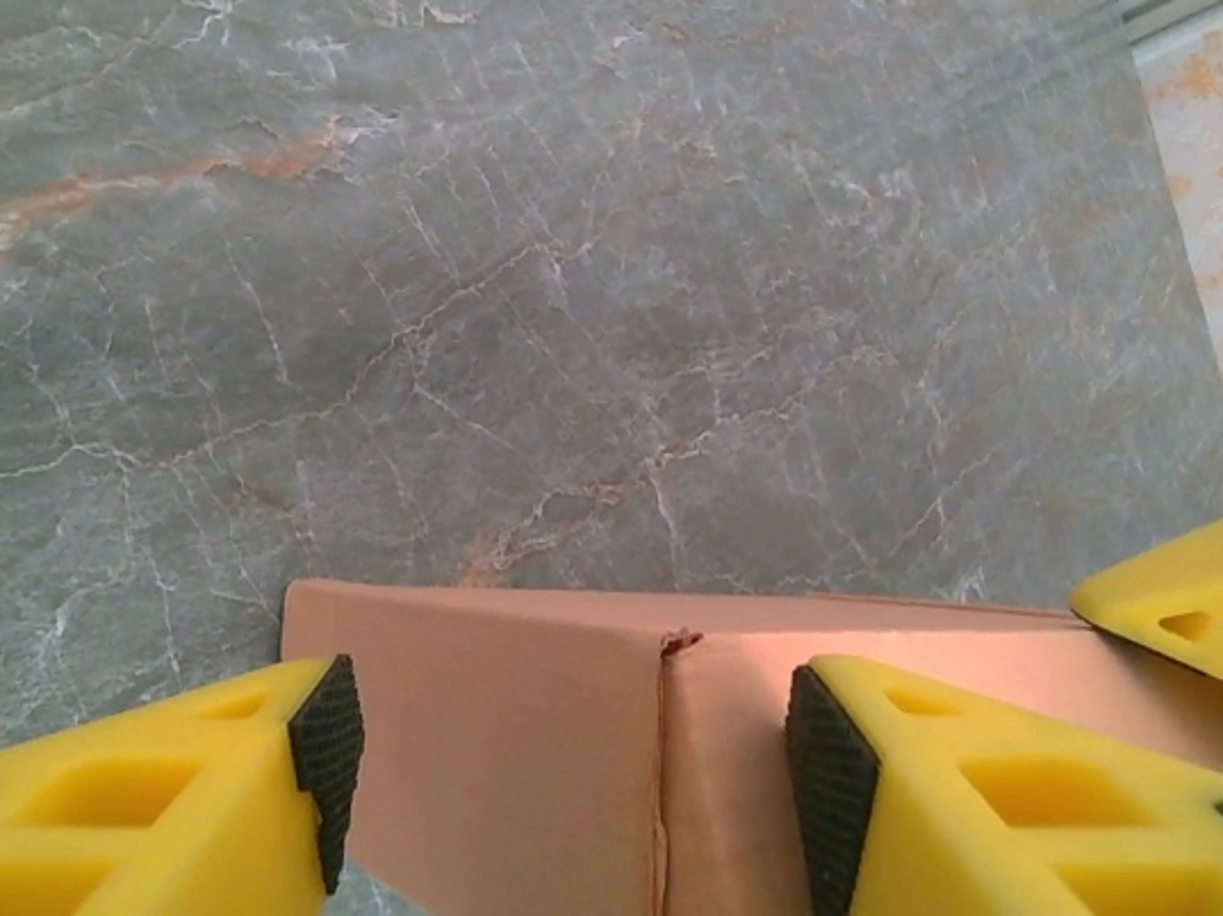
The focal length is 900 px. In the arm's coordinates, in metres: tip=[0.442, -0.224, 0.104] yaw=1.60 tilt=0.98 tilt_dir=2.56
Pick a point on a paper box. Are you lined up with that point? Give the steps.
Paper box: at (502, 725)
Spot straight below the gripper: (246, 682)
Offset right in the picture ≈ 0.006 m
Offset up in the picture ≈ -0.003 m
Picture right, in the arm's axes = (cos(yaw), sin(yaw)) = (cos(1.60), sin(1.60)) = (-0.029, 1.000)
Picture up, in the arm's axes = (-sin(yaw), cos(yaw)) = (-1.000, -0.029)
Move = offset right · picture right + offset up · picture up = 0.006 · (-0.029, 1.000) + (-0.003) · (-1.000, -0.029) = (0.003, 0.006) m
Goal = tip + move = (0.442, -0.224) + (0.003, 0.006) = (0.445, -0.218) m
Length of the move = √(0.003² + 0.006²) = 0.007 m
Lined up (within 0.02 m)? 0.007 < 0.02, so yes
